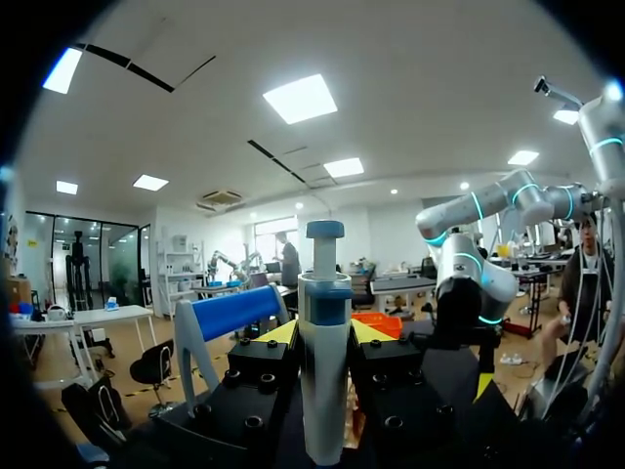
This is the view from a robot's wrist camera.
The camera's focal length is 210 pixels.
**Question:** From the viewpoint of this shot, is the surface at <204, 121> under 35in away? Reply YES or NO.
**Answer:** NO

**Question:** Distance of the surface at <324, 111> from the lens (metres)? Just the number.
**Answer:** 1.862

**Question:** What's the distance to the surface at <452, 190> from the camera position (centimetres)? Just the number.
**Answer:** 438.7

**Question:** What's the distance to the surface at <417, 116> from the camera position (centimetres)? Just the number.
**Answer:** 199.7

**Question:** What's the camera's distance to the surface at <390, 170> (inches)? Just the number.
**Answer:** 143.3

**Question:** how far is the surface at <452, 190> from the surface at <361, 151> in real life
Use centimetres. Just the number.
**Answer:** 305.9

